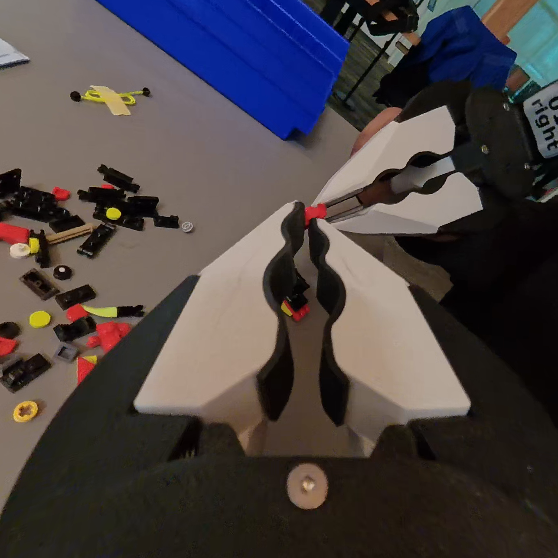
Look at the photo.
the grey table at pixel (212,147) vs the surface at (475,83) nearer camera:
the grey table at pixel (212,147)
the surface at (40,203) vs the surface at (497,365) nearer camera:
the surface at (497,365)
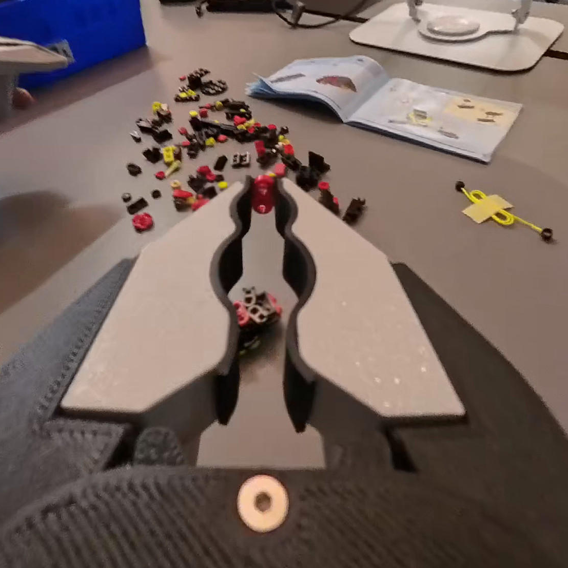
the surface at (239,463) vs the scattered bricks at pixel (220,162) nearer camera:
the surface at (239,463)
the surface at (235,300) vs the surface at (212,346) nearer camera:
the surface at (212,346)
